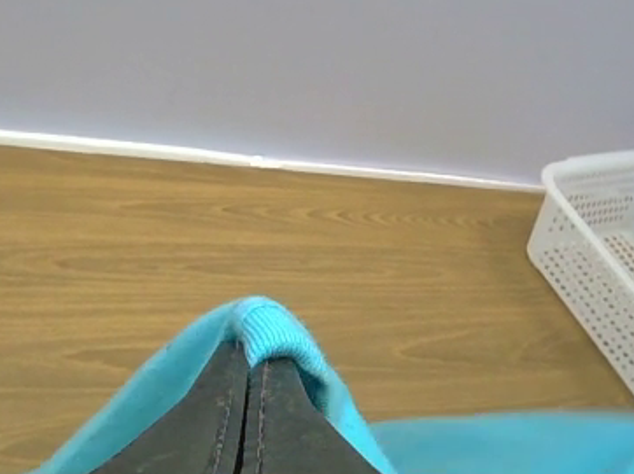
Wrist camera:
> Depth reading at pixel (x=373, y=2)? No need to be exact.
Approx. 66cm.
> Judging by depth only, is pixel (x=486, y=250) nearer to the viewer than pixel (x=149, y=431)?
No.
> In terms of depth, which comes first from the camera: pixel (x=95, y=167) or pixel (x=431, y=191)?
Pixel (x=95, y=167).
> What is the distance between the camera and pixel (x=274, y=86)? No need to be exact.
Approx. 70cm.
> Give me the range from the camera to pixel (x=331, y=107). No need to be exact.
Approx. 74cm.
